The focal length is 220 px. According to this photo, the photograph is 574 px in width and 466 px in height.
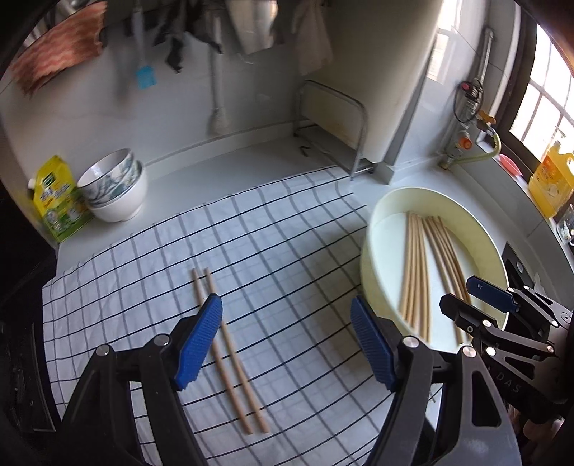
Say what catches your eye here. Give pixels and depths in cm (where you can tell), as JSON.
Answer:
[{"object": "checked white cloth", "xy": [280, 244], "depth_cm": 33.7}, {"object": "metal rack", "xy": [334, 122], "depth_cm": 40.3}, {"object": "yellow-green pouch", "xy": [57, 201]}, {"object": "yellow bottle", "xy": [549, 179]}]

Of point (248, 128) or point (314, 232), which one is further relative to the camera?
point (248, 128)

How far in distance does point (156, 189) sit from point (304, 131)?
38.3 centimetres

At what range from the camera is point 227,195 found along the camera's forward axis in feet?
1.183

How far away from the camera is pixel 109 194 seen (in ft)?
0.869

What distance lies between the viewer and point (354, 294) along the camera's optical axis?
295mm

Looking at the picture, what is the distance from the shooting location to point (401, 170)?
17.07 inches

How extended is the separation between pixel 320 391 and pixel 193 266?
0.245 metres

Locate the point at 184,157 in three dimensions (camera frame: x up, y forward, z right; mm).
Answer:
(185, 428, -226)

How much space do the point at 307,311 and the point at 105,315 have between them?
312 millimetres

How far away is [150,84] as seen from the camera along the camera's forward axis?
232 mm

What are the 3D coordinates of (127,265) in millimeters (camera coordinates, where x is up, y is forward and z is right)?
(-42, 288, -260)

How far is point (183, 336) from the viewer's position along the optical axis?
7.7 centimetres

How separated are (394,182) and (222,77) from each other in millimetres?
439

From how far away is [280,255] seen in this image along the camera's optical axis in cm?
32.7

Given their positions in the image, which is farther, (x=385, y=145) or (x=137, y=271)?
(x=385, y=145)

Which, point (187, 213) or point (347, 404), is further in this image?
point (187, 213)

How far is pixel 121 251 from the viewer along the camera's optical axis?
0.293 metres
